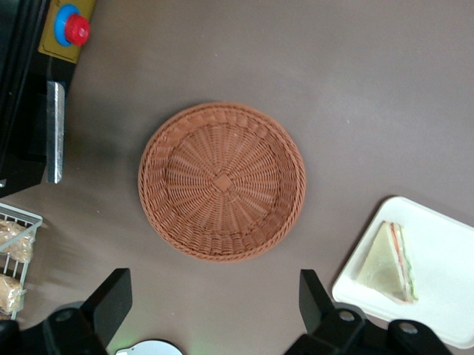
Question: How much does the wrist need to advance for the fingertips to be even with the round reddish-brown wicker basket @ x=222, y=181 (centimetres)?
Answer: 38.1 cm

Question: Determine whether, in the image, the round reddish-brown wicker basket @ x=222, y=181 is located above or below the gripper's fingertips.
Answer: above

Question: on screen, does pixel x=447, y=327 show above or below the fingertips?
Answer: below

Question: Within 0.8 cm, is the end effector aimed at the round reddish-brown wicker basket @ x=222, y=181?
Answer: no

